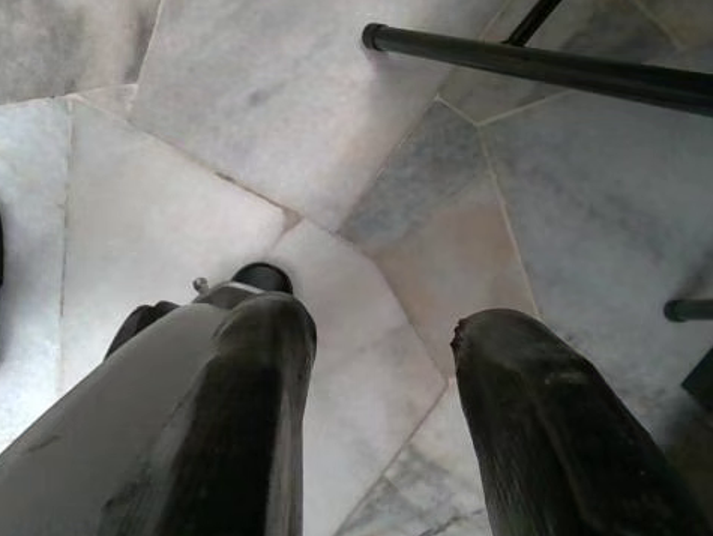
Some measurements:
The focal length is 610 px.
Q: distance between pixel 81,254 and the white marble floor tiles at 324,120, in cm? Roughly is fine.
approximately 28 centimetres
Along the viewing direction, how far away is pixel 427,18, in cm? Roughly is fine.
approximately 61 centimetres
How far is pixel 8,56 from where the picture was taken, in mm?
approximately 570 millimetres
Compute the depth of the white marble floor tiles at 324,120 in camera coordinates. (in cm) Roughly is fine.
approximately 61 centimetres
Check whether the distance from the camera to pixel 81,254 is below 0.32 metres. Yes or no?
no
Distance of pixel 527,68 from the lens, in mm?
approximately 423 millimetres
